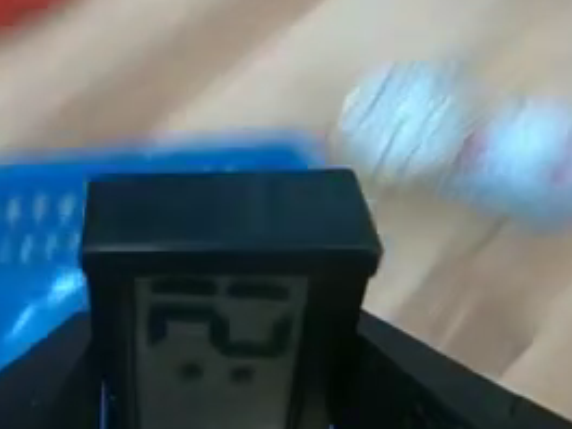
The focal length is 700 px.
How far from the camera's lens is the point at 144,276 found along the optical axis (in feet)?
0.272

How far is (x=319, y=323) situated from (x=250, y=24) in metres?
0.181

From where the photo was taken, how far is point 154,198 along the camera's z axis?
0.284ft

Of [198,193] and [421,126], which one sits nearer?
[198,193]

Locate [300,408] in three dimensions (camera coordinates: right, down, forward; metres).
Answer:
(0.002, 0.028, 0.104)

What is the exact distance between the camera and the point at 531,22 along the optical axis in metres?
0.276

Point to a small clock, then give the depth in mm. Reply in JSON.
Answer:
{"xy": [226, 345], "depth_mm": 93}

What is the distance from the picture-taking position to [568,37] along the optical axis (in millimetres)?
278

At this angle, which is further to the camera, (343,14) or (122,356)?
(343,14)

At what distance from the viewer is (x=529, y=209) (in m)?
0.230

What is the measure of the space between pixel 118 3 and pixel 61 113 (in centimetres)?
4.7

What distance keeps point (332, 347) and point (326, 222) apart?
0.019m

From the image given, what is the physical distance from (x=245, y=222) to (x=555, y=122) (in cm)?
16.3

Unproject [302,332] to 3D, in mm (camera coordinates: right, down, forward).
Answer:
(2, 15, 93)

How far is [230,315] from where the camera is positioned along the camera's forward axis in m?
0.089

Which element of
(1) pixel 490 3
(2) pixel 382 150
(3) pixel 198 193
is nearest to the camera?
(3) pixel 198 193

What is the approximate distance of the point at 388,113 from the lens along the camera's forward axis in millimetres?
229

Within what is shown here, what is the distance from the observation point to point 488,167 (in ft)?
0.724
